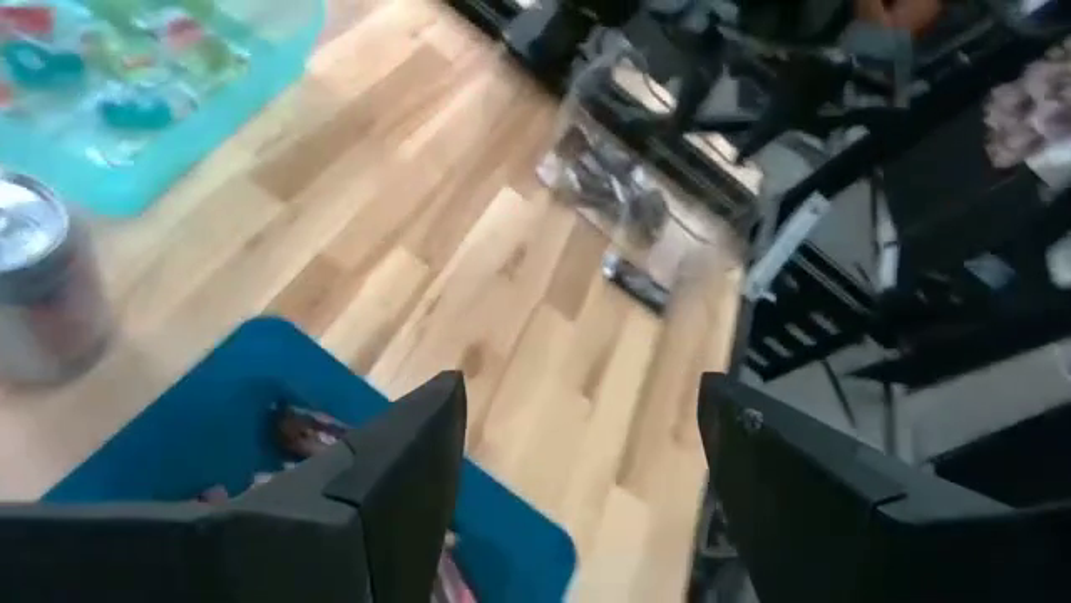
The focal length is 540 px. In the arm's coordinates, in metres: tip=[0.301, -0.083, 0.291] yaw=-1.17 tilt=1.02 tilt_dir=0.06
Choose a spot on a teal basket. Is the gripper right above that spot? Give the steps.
Teal basket: at (109, 190)
Where the gripper would land: (319, 577)
Error right in the picture ≈ -0.181 m
Error up in the picture ≈ 0.205 m
Picture right, in the arm's axes = (cos(yaw), sin(yaw)) = (cos(-1.17), sin(-1.17)) = (0.390, -0.921)
Picture up, in the arm's axes = (-sin(yaw), cos(yaw)) = (0.921, 0.390)
Move = error right · picture right + error up · picture up = -0.181 · (0.390, -0.921) + 0.205 · (0.921, 0.390) = (0.118, 0.247) m
New position = tip + move = (0.301, -0.083) + (0.118, 0.247) = (0.419, 0.164) m
Distance to move = √(0.118² + 0.247²) = 0.274 m
Lined up (within 0.02 m)? 0.274 ≥ 0.02, so no
